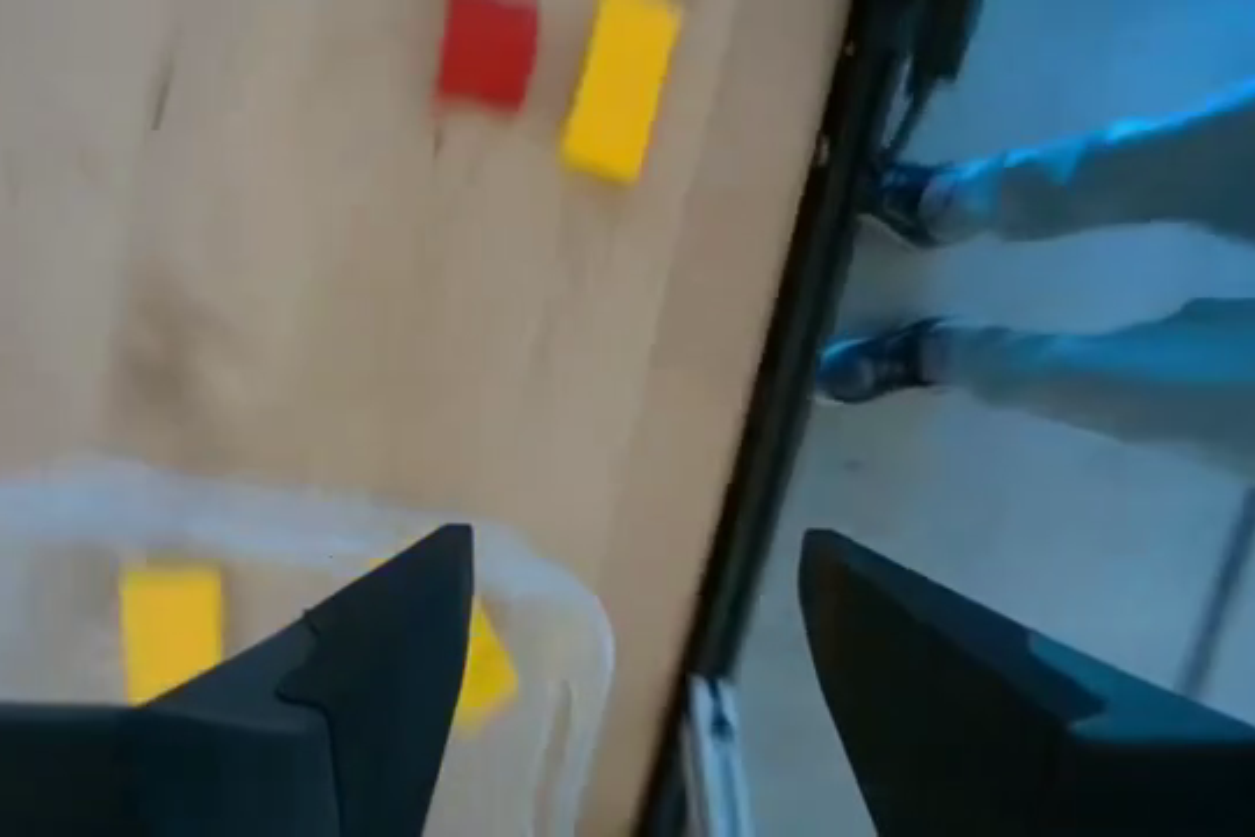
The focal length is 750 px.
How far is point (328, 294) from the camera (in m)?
0.275
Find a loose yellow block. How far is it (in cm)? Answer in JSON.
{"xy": [619, 94], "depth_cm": 29.3}
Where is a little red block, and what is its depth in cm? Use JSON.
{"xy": [491, 47], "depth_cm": 27.4}
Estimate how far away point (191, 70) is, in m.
0.251
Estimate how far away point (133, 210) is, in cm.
25.1
